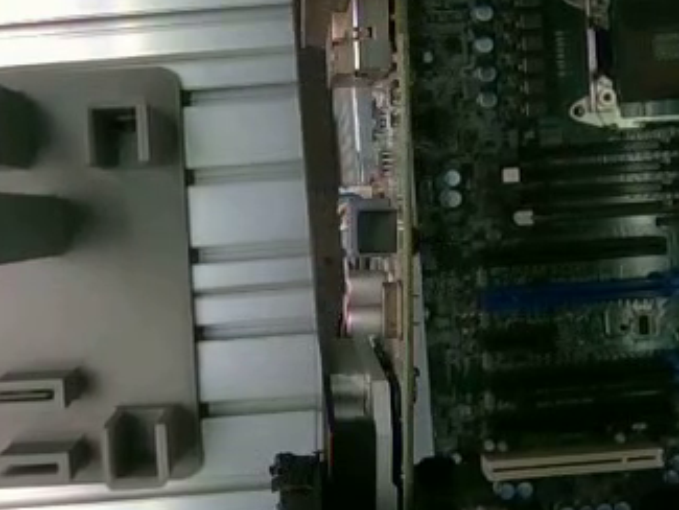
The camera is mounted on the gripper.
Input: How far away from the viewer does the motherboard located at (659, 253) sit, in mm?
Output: Looks like 405 mm.
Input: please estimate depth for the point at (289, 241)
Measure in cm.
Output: Maybe 41.7 cm.
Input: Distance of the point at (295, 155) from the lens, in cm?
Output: Looks like 41.4 cm.
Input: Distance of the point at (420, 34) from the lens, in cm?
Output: Depth: 39.4 cm.
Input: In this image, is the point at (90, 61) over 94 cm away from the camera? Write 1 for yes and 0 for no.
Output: 0
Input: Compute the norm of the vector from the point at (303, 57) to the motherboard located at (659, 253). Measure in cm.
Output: I get 19.8 cm.
